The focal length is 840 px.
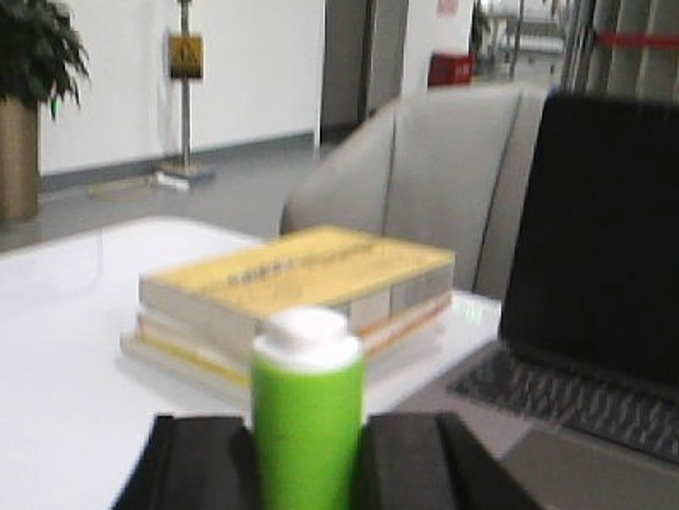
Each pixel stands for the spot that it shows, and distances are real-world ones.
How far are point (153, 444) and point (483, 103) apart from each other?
102.6 cm

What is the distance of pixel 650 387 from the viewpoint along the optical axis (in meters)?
0.608

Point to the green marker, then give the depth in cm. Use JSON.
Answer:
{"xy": [307, 495], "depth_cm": 10.7}

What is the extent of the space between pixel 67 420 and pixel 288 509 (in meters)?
0.465

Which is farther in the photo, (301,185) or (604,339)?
(301,185)

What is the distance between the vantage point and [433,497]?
10.0cm

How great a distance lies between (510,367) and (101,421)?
0.961ft

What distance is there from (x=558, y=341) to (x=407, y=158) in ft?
1.599

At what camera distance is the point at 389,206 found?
1.099 metres

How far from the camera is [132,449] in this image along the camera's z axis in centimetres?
50.6

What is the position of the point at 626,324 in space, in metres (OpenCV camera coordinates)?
(0.206, 0.050, 0.623)

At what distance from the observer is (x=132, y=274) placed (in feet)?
2.620

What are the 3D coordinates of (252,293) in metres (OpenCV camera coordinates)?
(-0.061, 0.027, 0.585)

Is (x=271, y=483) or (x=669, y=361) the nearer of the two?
(x=271, y=483)

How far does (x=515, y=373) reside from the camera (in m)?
0.617

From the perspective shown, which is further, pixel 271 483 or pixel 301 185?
pixel 301 185

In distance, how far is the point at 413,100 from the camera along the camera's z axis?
111.3 centimetres

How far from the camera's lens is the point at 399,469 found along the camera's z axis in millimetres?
105
